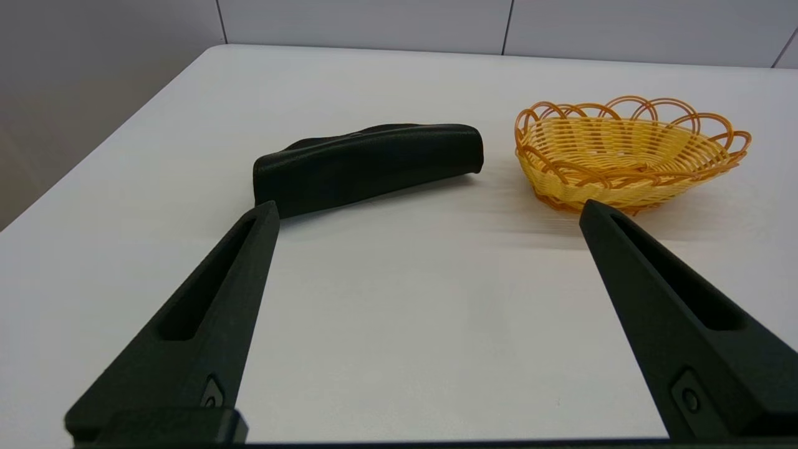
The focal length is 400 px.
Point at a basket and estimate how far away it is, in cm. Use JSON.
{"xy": [608, 158], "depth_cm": 35.0}
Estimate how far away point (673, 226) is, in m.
0.309
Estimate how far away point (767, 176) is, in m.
0.369
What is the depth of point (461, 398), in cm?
20.0
